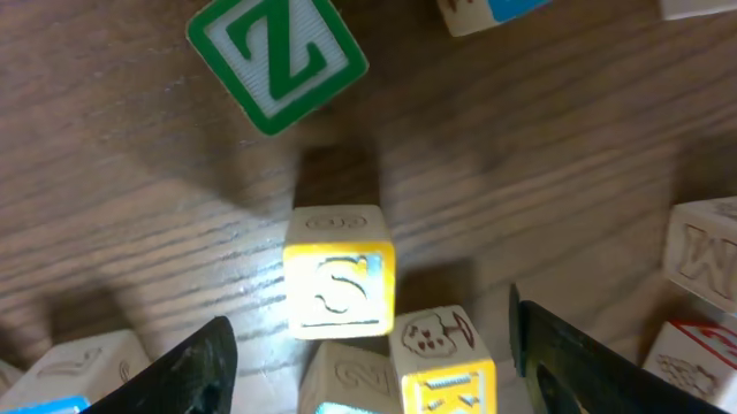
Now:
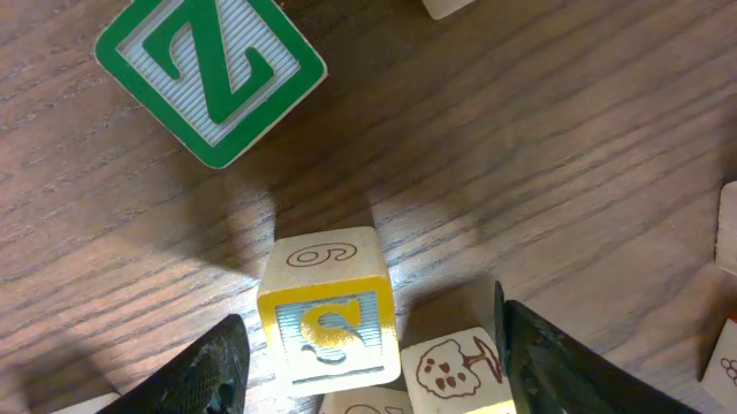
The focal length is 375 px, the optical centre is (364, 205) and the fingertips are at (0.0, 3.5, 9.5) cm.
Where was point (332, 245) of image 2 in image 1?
[345, 216]
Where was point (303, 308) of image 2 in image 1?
[320, 263]
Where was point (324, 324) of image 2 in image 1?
[336, 278]
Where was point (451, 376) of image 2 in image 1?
[431, 341]
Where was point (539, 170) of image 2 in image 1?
[524, 175]
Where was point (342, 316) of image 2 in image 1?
[352, 273]
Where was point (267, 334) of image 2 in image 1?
[286, 281]
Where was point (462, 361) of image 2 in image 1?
[441, 330]
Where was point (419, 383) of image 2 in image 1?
[404, 344]
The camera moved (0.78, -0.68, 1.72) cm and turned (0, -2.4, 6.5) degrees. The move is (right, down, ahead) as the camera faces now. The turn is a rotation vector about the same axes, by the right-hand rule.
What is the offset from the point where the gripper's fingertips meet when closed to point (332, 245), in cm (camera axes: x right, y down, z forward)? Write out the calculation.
Match in image 1: (345, 216)
Lens distortion: small
Corrected for the turn = (345, 216) rotated by (0, 2.4, -6.5) degrees = (362, 217)
Parallax in x = 362 − 332 = 30 px
Pixels from centre = 362 − 364 = -2 px
Depth = (focal length × move right − pixels from centre × move ahead) / parallax = (375 × 0.78 − (-2) × 1.72) / 30 = (292.5 − (-3.44)) / 30 = 295.94 / 30 = 9.9 cm
Right of the camera = (x − centre x) × depth / focal length = (332 − 364) × 9.9 / 375 = -0.8 cm
Down from the camera = (y − centre y) × depth / focal length = (245 − 205) × 9.9 / 375 = 1.1 cm
Offset = (right, down, depth) − fingertips = (-0.8, 1.1, 9.9) − (0.0, 3.5, 9.5) = (-0.8, -2.4, 0.4) cm
Would the fingertips close on that exact spot? no
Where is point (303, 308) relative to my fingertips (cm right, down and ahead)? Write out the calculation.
Match in image 1: (320, 263)
Lens distortion: small
Corrected for the turn = (320, 263) rotated by (0, 2.4, -6.5) degrees = (343, 266)
Parallax in y = 266 − 308 = -42 px
Pixels from centre = 266 − 205 = 61 px
Depth = (focal length × move down − pixels from centre × move ahead) / parallax = (375 × (-0.68) − 61 × 1.72) / (-42) = (-255 − 104.92) / (-42) = -359.92 / (-42) = 8.6 cm
Right of the camera = (x − centre x) × depth / focal length = (303 − 364) × 8.6 / 375 = -1.4 cm
Down from the camera = (y − centre y) × depth / focal length = (308 − 205) × 8.6 / 375 = 2.4 cm
Offset = (right, down, depth) − fingertips = (-1.4, 2.4, 8.6) − (0.0, 3.5, 9.5) = (-1.4, -1.1, -0.9) cm
Would the fingertips close on that exact spot? maybe
